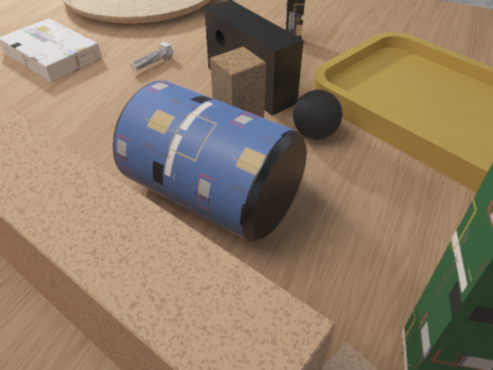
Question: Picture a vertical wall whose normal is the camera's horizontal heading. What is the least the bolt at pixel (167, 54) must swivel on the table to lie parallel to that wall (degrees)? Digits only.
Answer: 49

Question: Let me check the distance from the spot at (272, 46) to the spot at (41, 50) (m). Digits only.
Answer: 0.238

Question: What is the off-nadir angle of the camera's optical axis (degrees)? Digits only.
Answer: 45

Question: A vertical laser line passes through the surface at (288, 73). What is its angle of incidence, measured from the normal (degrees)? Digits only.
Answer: 90

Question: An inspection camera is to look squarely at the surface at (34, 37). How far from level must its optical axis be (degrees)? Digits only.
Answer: 90

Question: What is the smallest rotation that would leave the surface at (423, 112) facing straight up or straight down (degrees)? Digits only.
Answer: 0

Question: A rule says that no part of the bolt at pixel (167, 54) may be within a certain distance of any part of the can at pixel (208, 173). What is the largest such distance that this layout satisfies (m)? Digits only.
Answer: 0.121

